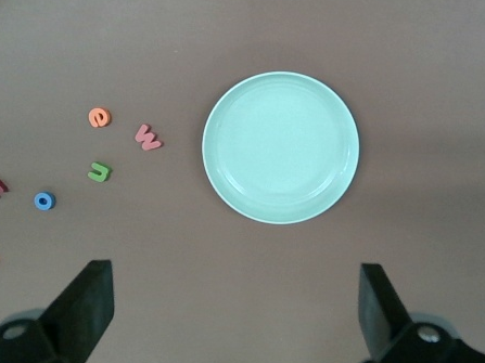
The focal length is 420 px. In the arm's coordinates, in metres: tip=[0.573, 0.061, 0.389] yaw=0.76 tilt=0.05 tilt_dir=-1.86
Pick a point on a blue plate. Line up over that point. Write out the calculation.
Blue plate: pixel (280, 140)
Where the gripper would land: (269, 123)
Gap right in the picture ≈ 0.013 m
Gap up in the picture ≈ -0.022 m
Picture right, in the arm's axes = (cos(yaw), sin(yaw)) = (cos(0.76), sin(0.76)) = (0.725, 0.689)
Picture up, in the arm's axes = (-sin(yaw), cos(yaw)) = (-0.689, 0.725)
Move = gap right * picture right + gap up * picture up = 0.013 * (0.725, 0.689) + (-0.022) * (-0.689, 0.725) = (0.025, -0.007) m
Target = tip + move = (0.573, 0.061) + (0.025, -0.007) = (0.598, 0.054) m
Length of the move = sqrt(0.025^2 + (-0.007)^2) = 0.026 m
Lined up before the move (within 0.02 m)? 0.026 >= 0.02, so no
